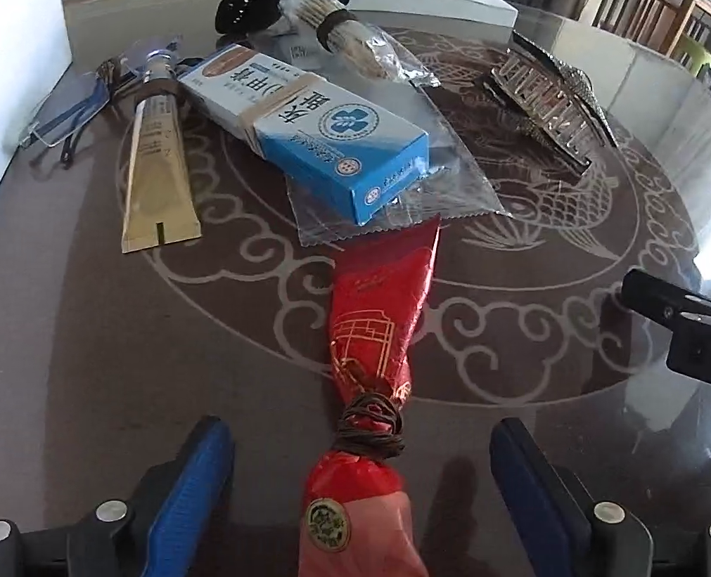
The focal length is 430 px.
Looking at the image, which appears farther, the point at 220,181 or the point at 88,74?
the point at 88,74

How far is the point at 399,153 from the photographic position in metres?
0.15

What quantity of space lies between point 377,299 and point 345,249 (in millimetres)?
42

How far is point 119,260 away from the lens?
153 mm

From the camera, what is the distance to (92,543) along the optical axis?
0.192 feet

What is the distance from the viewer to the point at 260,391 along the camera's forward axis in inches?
5.14

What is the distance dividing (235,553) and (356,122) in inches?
5.98

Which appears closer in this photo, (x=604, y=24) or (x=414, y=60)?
(x=414, y=60)

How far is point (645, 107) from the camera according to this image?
34.3cm

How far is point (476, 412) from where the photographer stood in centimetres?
13.5

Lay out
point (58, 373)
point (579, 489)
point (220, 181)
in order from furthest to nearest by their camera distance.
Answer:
point (220, 181)
point (58, 373)
point (579, 489)

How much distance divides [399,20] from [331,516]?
1.316 feet

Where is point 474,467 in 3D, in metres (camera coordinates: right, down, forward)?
(0.037, 0.056, 0.124)

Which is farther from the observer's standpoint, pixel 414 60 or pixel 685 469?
pixel 414 60

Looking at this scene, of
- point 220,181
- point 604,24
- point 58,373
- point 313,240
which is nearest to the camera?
point 58,373

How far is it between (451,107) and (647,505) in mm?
238

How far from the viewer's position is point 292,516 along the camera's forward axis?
4.32 inches

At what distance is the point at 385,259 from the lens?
14.1 cm

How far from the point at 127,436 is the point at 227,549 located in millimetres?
46

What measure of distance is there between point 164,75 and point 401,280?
17.5cm

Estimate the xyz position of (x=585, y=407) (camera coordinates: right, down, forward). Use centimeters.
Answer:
(8.6, 4.3, 14.1)

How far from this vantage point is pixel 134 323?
138mm

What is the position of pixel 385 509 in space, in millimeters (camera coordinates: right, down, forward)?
(7, 49, 87)
